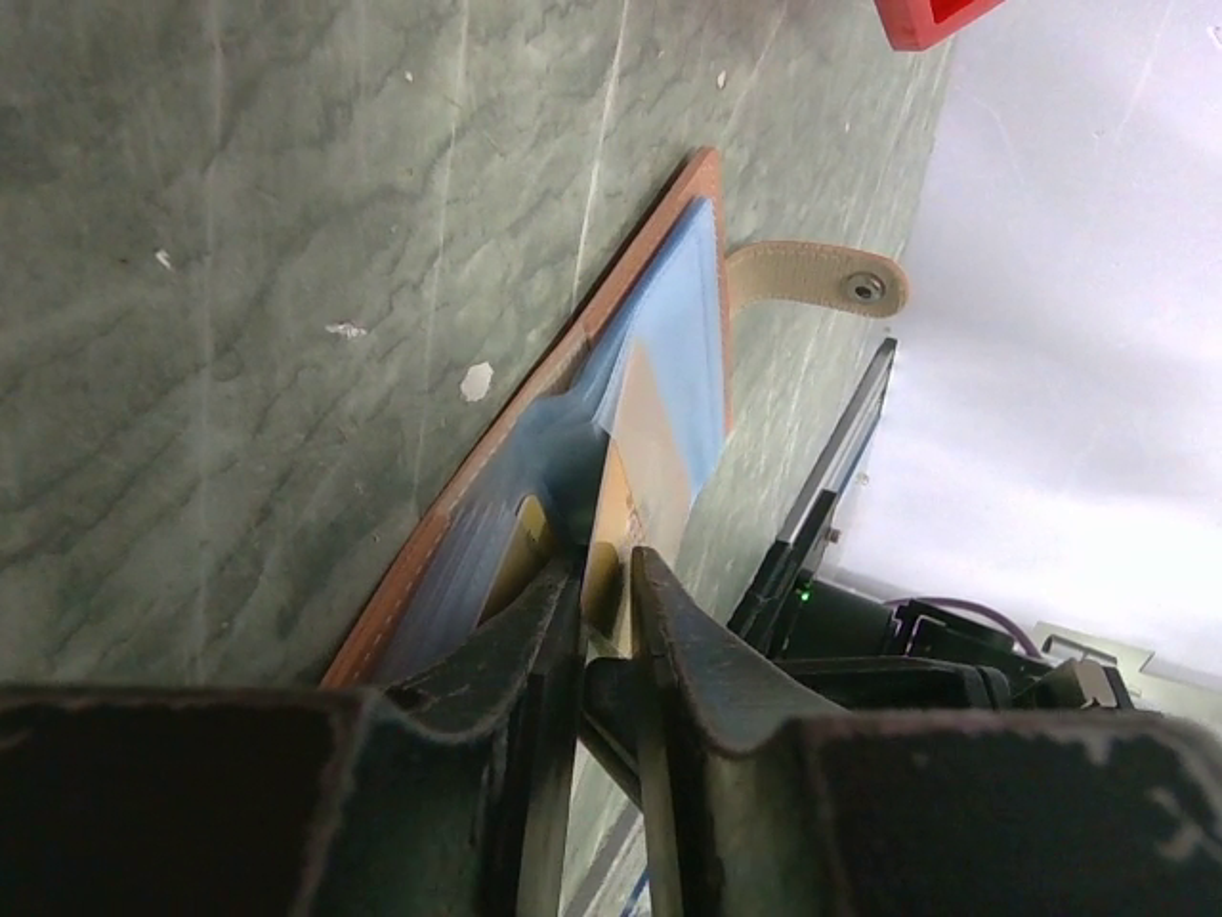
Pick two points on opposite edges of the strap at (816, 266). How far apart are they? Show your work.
True size ≈ 1.7 cm
Edge pixels: (816, 303), (817, 242)
Apparent size = sqrt((817 - 816)^2 + (303 - 242)^2) = 61 px
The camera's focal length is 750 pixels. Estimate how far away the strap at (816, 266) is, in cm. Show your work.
Depth = focal length * true size / apparent size = 750 * 1.7 / 61 = 20.9 cm
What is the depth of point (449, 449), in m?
0.119
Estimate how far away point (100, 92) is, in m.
0.061
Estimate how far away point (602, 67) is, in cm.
12.4
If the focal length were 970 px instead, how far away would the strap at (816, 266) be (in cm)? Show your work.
Depth = focal length * true size / apparent size = 970 * 1.7 / 61 = 27.0 cm
